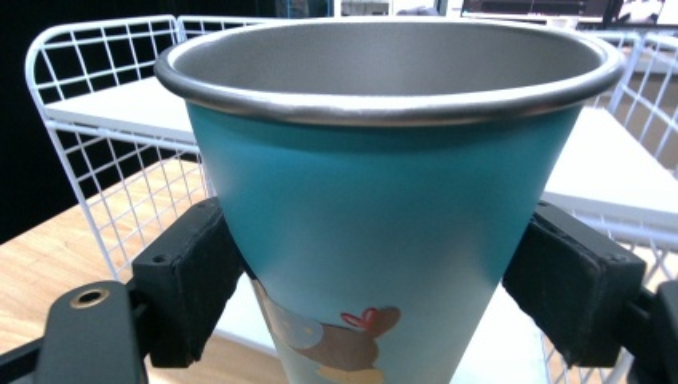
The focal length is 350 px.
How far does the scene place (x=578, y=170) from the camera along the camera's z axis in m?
0.167

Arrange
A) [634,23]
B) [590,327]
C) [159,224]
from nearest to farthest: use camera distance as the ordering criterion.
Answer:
1. [590,327]
2. [159,224]
3. [634,23]

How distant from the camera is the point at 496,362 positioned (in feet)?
0.926

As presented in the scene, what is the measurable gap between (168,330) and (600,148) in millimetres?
224

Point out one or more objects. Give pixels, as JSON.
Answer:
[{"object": "cup", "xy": [384, 199]}]

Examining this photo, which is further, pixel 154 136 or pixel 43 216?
pixel 43 216

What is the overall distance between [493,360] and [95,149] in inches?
40.78

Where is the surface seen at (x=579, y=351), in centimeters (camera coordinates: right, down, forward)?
(4.9, 3.2, 6.9)

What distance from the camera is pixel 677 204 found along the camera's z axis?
14.1 centimetres

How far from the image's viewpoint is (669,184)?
155mm

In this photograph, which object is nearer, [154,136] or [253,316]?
[154,136]

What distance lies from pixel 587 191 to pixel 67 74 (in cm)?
132.5

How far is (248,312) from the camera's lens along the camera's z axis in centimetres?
33.0

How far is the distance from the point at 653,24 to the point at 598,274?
80.59 inches

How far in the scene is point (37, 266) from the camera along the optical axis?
1.320ft

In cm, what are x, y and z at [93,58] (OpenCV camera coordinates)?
(-77.7, -42.8, 109.5)

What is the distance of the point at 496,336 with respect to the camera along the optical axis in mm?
303

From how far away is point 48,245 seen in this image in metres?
0.434
